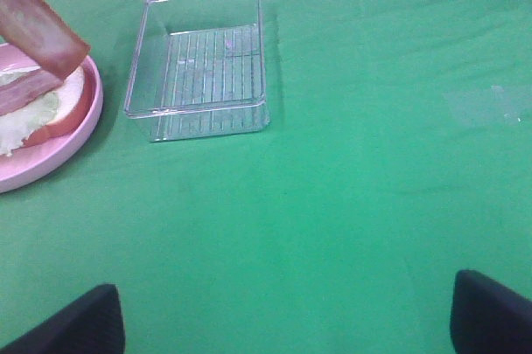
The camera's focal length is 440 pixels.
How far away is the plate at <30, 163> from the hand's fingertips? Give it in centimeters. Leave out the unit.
39.4
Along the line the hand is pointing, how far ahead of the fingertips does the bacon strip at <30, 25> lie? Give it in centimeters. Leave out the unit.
30.8
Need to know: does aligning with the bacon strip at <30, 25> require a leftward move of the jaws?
Yes.
